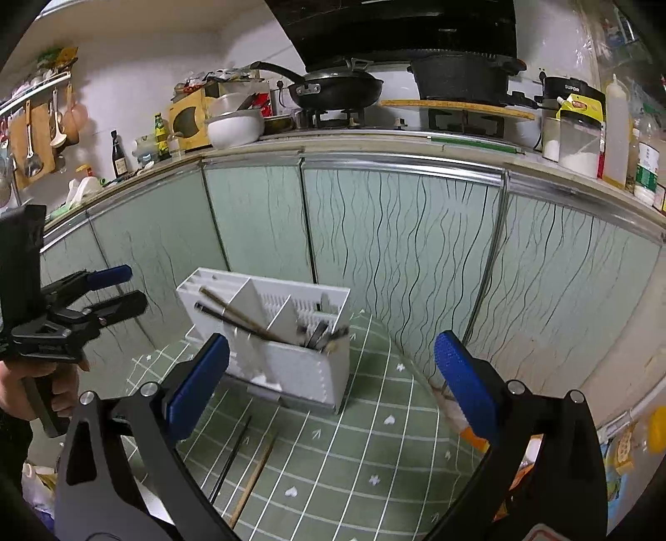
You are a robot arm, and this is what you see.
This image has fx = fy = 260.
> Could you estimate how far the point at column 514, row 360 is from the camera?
484 millimetres.
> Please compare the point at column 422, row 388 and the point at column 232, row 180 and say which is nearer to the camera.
The point at column 422, row 388.
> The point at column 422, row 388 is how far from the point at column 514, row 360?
338 millimetres.
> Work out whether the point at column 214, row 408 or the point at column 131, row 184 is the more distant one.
The point at column 131, row 184.
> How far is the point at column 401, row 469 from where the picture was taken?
252 millimetres.
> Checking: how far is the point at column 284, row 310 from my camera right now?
322 millimetres.
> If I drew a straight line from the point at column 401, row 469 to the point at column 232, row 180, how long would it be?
826 millimetres.
